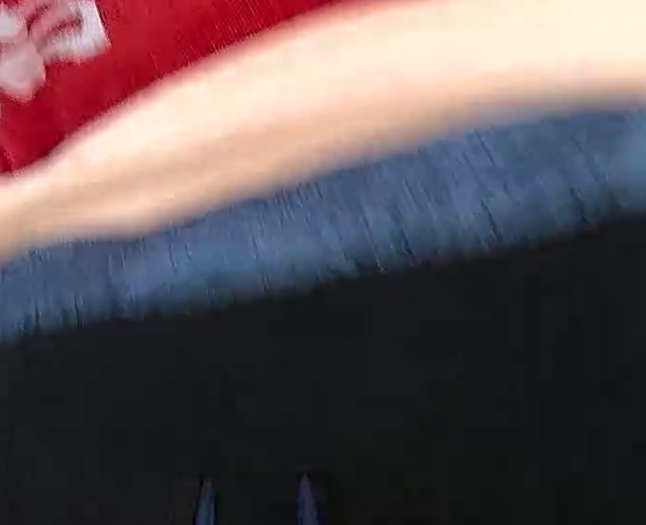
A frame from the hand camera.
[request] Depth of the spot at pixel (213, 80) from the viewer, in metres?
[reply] That's 0.219 metres.
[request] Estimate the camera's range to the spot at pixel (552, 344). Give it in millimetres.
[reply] The spot at pixel (552, 344) sits about 148 millimetres away.
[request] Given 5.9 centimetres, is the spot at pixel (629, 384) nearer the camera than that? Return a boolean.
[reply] False
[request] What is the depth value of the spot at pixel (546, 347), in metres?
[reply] I'd estimate 0.148 metres.
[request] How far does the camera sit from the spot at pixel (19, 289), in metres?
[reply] The depth is 0.230 metres.
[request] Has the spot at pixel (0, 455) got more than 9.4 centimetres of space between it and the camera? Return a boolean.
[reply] True
